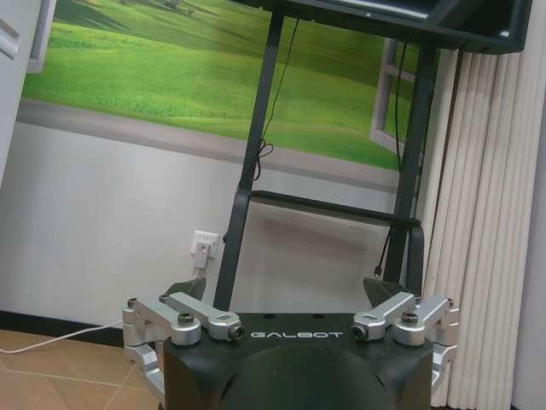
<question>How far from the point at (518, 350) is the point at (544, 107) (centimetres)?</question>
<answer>about 82.8 cm</answer>
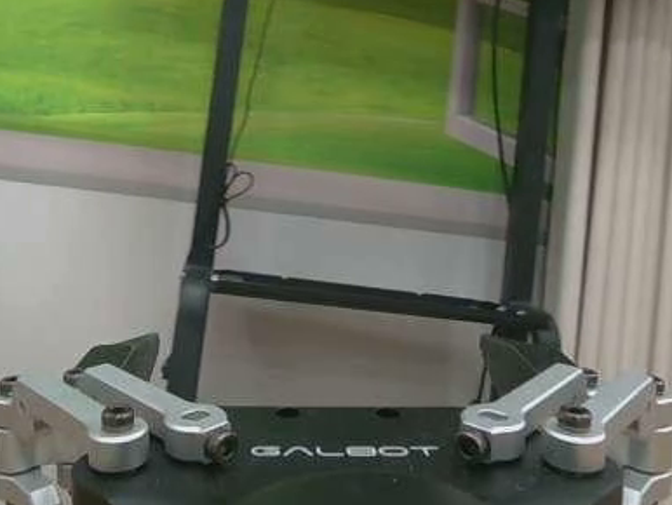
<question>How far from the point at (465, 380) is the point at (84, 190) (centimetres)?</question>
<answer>about 75.5 cm</answer>
